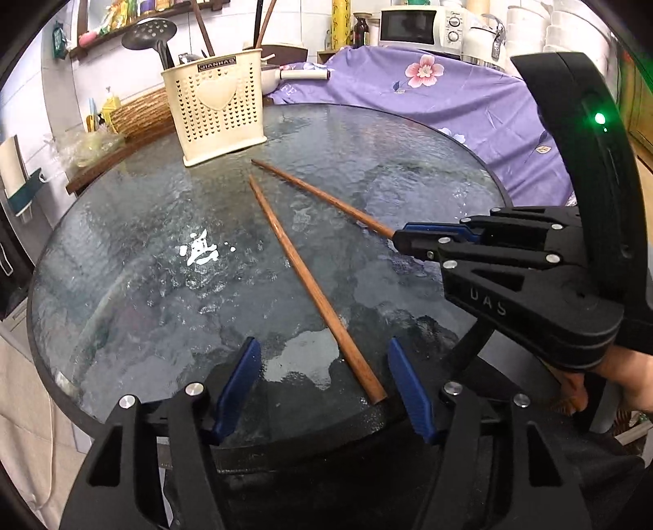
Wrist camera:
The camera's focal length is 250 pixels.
In this photo, of the spot at column 433, row 272 and the spot at column 445, row 403, the one closer to the camera is the spot at column 445, row 403.
The depth at the spot at column 365, row 217 is 200 millimetres.
The estimated depth of the spot at column 272, row 95 from the camera is 744 millimetres.
The depth of the spot at column 460, row 244 is 117 millimetres.
The range from the camera to the spot at column 426, row 162 is 299 millimetres.
Looking through the camera, the spot at column 112, row 284 is about 160 millimetres away.
